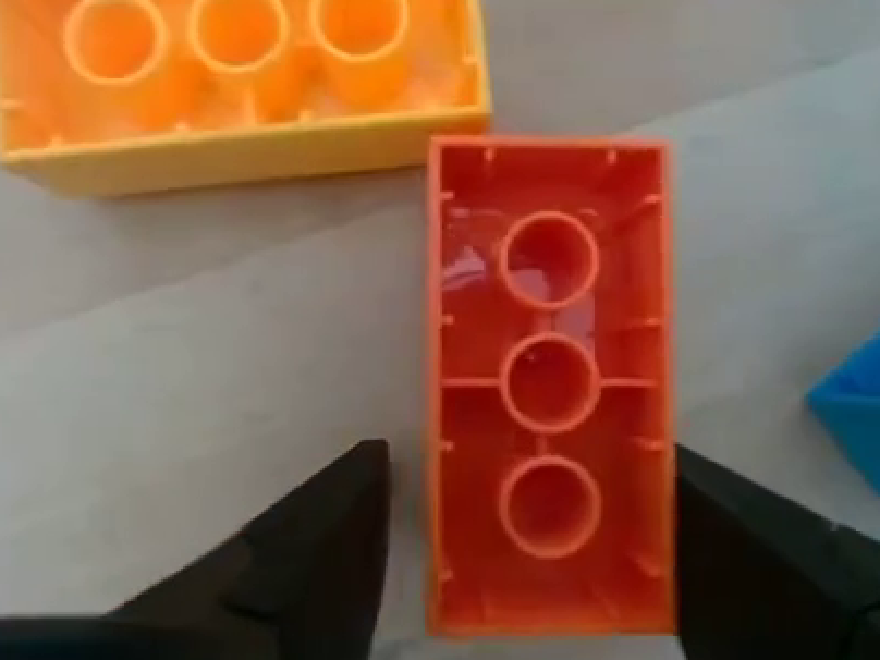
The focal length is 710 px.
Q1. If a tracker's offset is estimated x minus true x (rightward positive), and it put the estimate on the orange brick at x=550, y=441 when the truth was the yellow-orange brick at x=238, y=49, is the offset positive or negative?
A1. positive

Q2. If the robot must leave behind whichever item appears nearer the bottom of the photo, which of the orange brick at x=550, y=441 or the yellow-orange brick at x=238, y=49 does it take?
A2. the yellow-orange brick

